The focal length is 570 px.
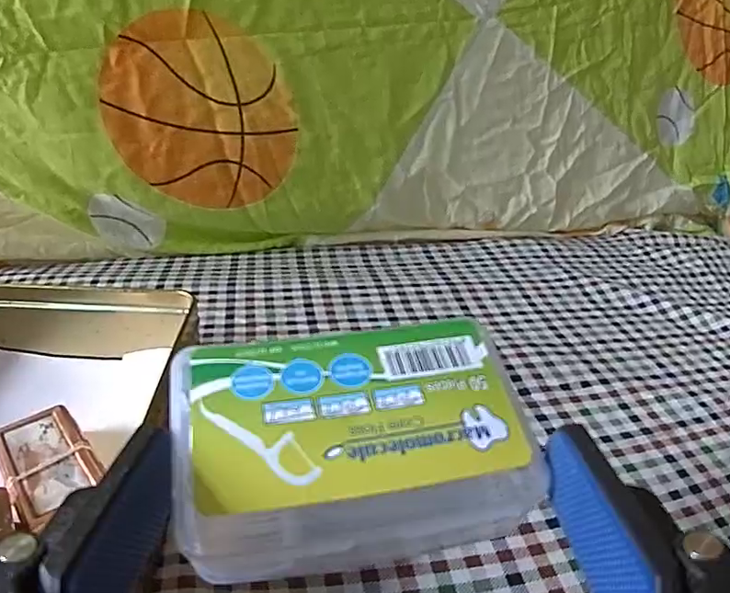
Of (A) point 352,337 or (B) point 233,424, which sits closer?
(B) point 233,424

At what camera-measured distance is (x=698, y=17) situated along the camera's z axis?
483mm

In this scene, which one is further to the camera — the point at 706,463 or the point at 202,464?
the point at 706,463

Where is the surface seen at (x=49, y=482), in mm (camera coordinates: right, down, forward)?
(-126, 75, 191)

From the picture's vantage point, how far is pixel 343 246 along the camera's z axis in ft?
1.642

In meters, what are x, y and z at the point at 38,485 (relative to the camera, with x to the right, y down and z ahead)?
(-0.130, 0.077, 0.188)

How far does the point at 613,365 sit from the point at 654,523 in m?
0.282

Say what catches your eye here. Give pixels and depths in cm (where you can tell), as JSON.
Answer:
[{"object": "clear floss-pick box", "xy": [353, 444]}, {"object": "basketball-print sheet", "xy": [191, 21], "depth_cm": 36.6}, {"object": "brown picture box", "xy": [44, 464], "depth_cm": 19.9}, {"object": "gold tin", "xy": [44, 302], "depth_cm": 29.2}]

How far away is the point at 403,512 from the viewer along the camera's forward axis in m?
0.105

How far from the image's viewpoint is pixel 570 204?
1.742ft

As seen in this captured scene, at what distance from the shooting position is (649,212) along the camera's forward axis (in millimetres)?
559

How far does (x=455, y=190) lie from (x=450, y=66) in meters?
0.112

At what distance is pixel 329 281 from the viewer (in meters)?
0.434

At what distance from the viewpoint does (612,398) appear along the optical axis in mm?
303

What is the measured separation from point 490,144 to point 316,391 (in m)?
0.412

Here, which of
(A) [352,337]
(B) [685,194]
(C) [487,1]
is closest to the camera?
(A) [352,337]

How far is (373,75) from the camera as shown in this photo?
16.78 inches

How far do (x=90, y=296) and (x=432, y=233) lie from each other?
315 millimetres
